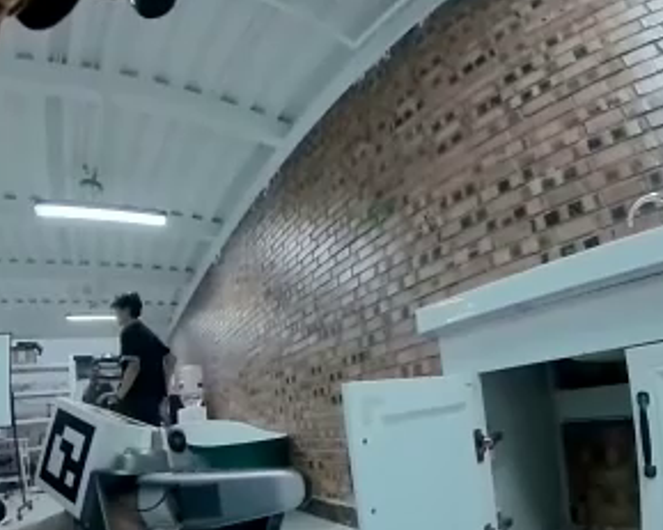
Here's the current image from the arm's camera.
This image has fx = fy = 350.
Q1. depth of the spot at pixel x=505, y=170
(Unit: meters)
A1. 1.110 m

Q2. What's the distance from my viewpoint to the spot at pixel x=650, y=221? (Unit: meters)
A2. 0.678 m

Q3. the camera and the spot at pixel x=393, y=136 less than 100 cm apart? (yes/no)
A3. no

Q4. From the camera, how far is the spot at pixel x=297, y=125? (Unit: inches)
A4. 106.0 in

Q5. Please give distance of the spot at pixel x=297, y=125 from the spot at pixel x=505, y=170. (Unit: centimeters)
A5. 191.5 cm

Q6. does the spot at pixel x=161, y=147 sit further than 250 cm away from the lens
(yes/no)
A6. yes

